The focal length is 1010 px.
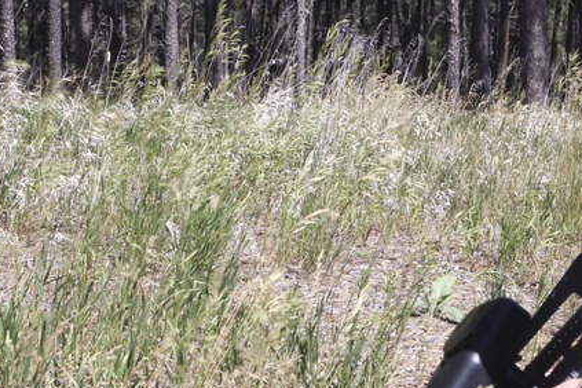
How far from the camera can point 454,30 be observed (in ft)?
68.0

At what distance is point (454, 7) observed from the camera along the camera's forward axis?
21.0 metres

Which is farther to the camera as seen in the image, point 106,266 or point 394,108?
point 394,108

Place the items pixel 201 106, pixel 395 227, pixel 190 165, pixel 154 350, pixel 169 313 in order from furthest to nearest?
pixel 201 106, pixel 395 227, pixel 190 165, pixel 169 313, pixel 154 350

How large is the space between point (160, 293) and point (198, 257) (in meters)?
0.33

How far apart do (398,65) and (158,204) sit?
413 centimetres

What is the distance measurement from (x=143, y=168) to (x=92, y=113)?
1.41 meters

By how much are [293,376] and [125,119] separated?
9.06 feet

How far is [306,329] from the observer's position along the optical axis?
2813 millimetres

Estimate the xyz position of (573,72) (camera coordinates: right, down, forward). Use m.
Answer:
(1.82, -0.79, 6.40)

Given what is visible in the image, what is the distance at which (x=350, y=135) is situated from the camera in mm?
4651

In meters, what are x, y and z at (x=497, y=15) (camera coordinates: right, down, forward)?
(8.41, -7.27, 40.78)

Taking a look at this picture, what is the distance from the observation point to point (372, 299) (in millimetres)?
3387

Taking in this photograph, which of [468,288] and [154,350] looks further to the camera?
[468,288]

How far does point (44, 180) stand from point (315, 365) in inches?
55.8

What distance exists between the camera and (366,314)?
324 cm

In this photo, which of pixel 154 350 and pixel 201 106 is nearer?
pixel 154 350

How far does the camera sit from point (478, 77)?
58.3ft

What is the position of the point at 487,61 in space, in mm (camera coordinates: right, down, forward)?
(3701, -2502, 18822)

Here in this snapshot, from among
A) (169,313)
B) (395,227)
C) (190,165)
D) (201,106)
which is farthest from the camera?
(201,106)

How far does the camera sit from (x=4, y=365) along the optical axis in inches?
93.9

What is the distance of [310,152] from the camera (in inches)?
174

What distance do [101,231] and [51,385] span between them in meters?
1.00
